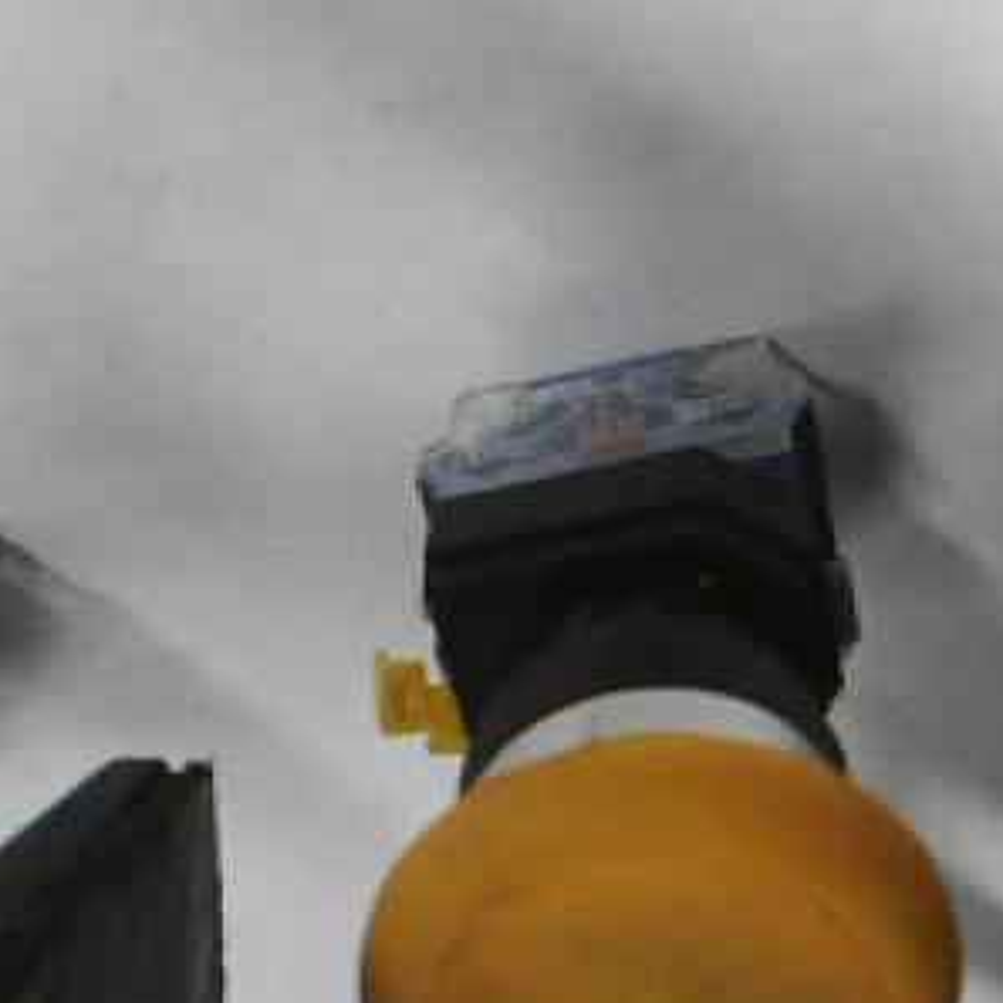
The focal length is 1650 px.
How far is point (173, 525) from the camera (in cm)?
17.2
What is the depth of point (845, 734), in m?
0.185
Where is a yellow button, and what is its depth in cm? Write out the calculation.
Position in the image: (663, 964)
Edges: (363, 979), (957, 979)
Span in pixels = 957 − 363 = 594 px
True span ≈ 3.7 cm
Depth = focal length × true span / span in pixels = 1650 × 3.7 / 594 = 10.3 cm
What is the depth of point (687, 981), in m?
0.102
